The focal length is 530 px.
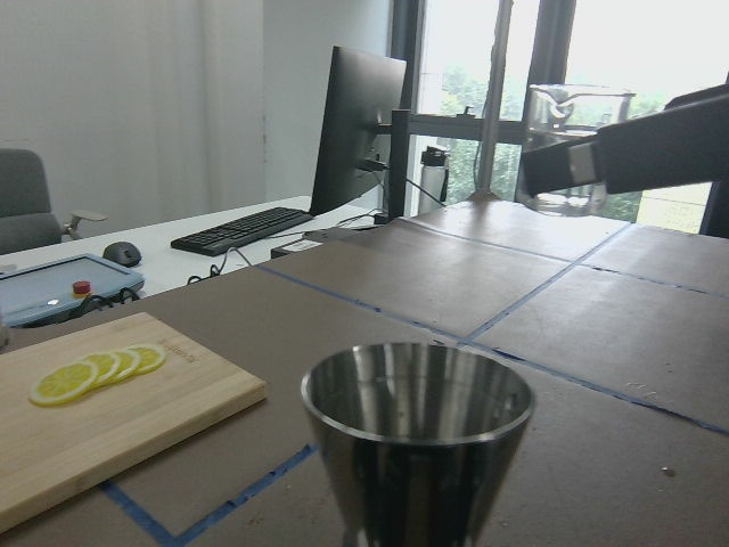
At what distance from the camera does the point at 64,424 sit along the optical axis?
1.450 ft

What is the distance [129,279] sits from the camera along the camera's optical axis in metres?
0.998

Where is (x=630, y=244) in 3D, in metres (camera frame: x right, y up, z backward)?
(0.536, 0.065, -1.070)

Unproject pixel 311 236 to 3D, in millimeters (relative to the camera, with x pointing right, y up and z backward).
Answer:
(-120, 90, -1187)

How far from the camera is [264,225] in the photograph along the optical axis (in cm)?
144.3

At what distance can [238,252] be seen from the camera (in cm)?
125.9

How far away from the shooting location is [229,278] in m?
0.821

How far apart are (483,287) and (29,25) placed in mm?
2324

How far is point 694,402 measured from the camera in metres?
0.534

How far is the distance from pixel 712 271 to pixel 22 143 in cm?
253.6

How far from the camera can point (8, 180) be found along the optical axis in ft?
6.310

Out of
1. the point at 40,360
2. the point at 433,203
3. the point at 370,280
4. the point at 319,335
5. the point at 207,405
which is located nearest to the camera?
the point at 207,405

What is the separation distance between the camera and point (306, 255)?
0.936m

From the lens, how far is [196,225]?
4.887 feet

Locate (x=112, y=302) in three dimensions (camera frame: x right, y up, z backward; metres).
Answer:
(-0.459, -0.047, -0.960)

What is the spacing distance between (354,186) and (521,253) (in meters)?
0.428

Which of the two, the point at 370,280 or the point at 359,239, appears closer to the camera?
the point at 370,280

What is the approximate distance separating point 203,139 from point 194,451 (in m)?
2.417

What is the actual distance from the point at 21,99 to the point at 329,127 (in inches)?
74.66

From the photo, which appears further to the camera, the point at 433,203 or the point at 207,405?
the point at 433,203

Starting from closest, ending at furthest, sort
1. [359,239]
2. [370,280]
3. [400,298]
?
[400,298], [370,280], [359,239]

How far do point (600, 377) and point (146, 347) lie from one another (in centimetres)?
49.2
